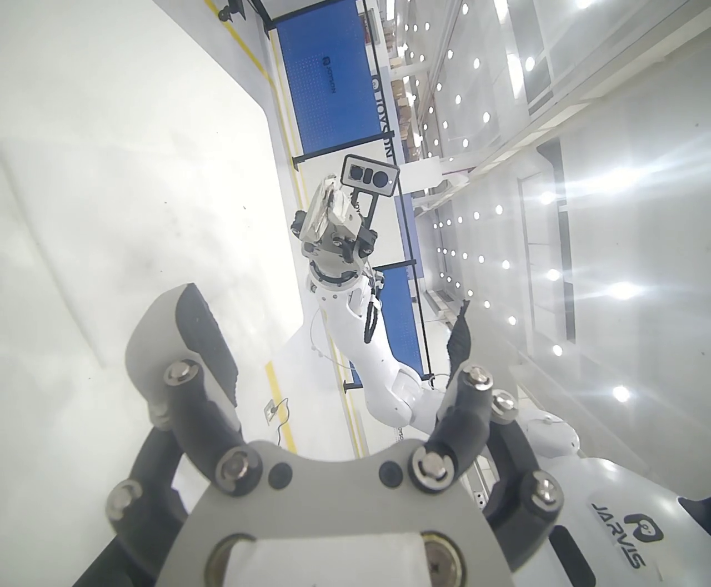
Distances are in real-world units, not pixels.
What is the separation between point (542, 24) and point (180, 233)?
5606 mm

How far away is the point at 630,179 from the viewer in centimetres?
327.3

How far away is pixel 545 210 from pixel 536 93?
187.8cm

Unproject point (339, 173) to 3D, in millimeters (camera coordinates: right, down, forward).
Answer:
(-65, -1397, 3063)

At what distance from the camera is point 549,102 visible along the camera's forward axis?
374.7 centimetres

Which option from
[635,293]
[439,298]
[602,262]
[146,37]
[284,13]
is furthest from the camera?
[439,298]

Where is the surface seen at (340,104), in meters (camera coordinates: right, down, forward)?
(-0.049, -2.045, 2.797)

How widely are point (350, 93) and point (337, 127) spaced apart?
354 mm

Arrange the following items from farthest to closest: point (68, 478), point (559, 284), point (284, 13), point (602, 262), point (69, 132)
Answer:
point (559, 284) → point (602, 262) → point (284, 13) → point (69, 132) → point (68, 478)

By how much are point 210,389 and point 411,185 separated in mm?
6163

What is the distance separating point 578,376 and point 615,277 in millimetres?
1752

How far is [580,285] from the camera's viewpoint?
4192mm

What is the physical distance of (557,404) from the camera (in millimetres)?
4523

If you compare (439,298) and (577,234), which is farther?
(439,298)

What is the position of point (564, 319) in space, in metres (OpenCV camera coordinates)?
(3.843, 0.437, 4.486)

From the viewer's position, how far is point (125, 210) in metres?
0.27

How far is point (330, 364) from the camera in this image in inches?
135.25

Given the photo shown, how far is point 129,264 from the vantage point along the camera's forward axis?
0.875 feet

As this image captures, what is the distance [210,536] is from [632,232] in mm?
5294

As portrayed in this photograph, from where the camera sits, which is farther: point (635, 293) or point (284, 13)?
point (635, 293)

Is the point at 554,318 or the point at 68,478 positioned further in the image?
the point at 554,318

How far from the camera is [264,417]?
5.317ft

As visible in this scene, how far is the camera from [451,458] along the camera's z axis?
0.06 m
